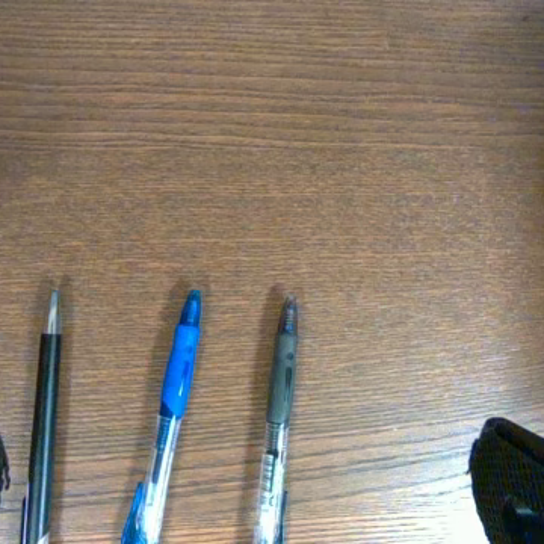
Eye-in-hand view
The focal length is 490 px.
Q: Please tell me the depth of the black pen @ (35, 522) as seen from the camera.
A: Maybe 21.1 centimetres.
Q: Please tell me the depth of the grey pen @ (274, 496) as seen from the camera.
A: Maybe 22.0 centimetres.
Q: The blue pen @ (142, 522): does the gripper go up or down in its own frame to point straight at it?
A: In the tool frame, the vertical direction toward the blue pen @ (142, 522) is down.
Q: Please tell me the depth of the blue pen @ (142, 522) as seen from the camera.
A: Maybe 21.6 centimetres.
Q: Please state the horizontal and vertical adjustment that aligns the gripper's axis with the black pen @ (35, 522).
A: The alignment correction needed for the black pen @ (35, 522) in the gripper frame is 8.9 centimetres to the left and 11.8 centimetres down.
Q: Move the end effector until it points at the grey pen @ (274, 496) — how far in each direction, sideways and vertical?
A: Shift 1.5 centimetres to the right and 11.5 centimetres down.
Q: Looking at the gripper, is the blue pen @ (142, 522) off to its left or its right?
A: left
